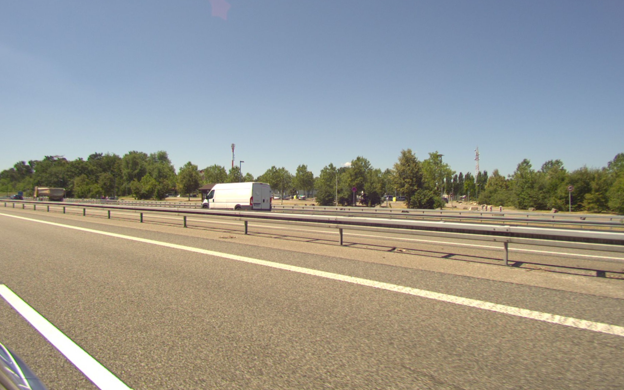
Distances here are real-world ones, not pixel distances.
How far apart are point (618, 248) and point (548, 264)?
1.47m

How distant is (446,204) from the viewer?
4357 centimetres

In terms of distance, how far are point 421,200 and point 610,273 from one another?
39.3m

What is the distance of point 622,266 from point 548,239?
6.95ft

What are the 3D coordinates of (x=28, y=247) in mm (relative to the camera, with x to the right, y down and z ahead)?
(-7636, 1373, 9385)

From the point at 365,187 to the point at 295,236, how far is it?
38.0 meters

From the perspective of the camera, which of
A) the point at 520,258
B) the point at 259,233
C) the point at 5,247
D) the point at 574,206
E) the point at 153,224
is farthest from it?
the point at 574,206

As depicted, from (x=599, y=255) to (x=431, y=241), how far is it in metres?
4.01

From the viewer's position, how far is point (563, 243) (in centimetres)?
641

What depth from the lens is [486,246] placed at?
10.2 m

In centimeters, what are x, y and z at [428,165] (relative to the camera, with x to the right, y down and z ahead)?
(1667, -411, 5189)

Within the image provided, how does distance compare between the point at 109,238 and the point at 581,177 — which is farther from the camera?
the point at 581,177

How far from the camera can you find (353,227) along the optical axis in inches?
360

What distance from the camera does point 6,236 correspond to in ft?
39.5

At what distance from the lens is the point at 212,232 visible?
1279cm

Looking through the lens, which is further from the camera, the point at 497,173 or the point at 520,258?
the point at 497,173

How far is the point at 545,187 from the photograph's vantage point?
44.0m

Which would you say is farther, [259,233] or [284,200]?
[284,200]

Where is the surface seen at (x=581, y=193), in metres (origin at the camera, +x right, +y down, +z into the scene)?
(29.21, -0.21, 40.00)

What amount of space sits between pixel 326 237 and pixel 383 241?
189cm

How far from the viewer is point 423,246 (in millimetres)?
9559

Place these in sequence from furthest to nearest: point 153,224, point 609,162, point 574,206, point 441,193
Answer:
1. point 609,162
2. point 441,193
3. point 574,206
4. point 153,224

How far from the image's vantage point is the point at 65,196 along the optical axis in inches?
2580
